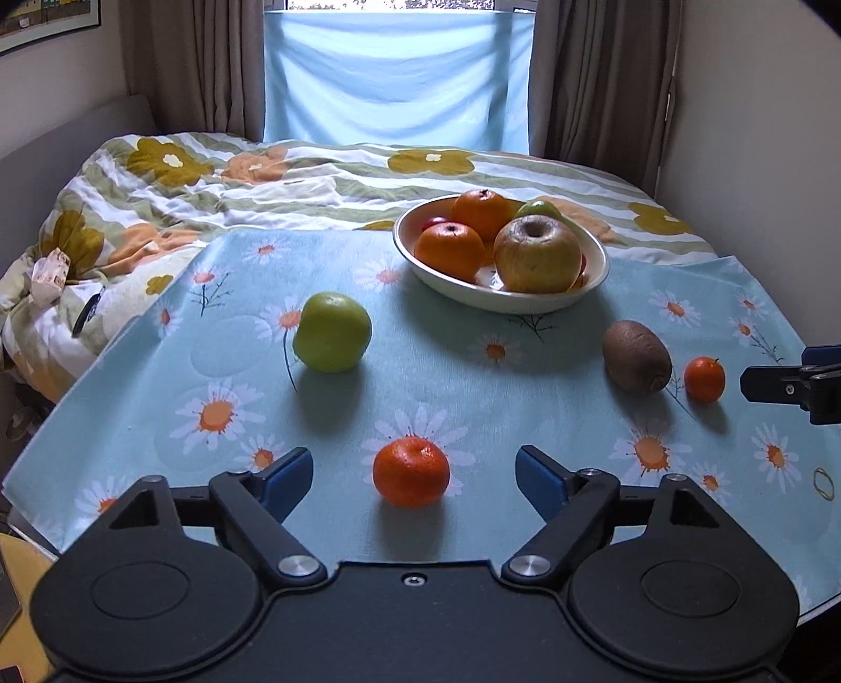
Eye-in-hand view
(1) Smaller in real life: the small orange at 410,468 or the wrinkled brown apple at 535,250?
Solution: The small orange
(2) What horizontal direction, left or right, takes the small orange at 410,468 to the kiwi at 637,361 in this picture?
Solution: Right
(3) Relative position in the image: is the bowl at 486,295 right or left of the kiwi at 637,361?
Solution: Left
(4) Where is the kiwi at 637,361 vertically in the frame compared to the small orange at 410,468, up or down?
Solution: Up
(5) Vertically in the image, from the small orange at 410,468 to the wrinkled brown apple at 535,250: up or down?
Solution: Up
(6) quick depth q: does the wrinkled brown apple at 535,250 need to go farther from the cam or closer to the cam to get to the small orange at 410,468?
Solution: Closer
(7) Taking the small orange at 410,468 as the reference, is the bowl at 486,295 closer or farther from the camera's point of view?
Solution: Farther
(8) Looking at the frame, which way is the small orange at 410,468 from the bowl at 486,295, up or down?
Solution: Down
